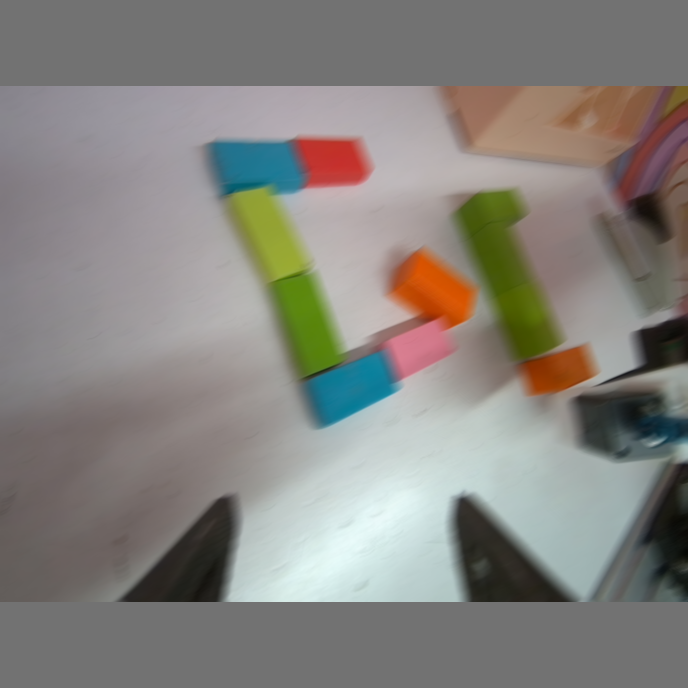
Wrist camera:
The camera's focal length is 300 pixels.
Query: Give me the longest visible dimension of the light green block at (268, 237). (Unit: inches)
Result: 2.4 inches
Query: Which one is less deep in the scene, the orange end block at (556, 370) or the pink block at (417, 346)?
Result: the pink block
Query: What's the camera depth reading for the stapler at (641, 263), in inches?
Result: 16.2 inches
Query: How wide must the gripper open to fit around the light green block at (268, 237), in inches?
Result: 1.3 inches
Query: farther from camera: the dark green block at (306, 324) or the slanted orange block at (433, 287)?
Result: the slanted orange block
